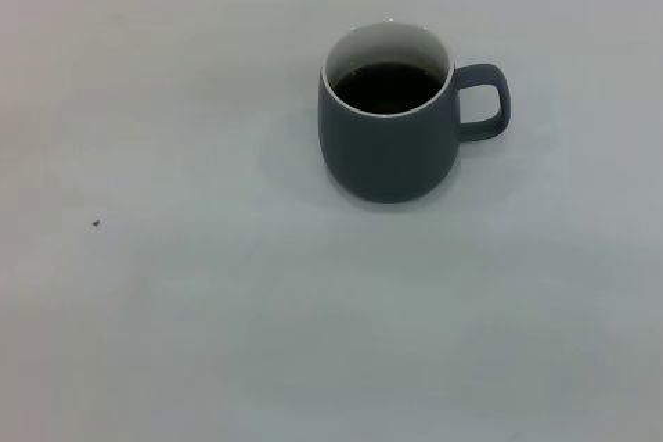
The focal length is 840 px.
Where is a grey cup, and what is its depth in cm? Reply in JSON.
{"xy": [391, 132], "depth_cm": 51.6}
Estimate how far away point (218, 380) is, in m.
0.515
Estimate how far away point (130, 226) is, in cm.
57.2
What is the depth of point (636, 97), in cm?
62.6
